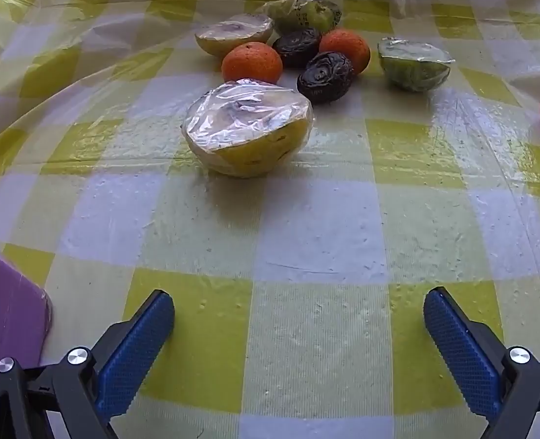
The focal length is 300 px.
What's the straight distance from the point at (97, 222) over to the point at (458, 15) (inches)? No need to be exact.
16
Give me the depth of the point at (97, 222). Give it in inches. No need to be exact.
6
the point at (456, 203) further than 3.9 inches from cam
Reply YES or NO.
YES.
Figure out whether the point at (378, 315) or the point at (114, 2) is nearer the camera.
point at (378, 315)
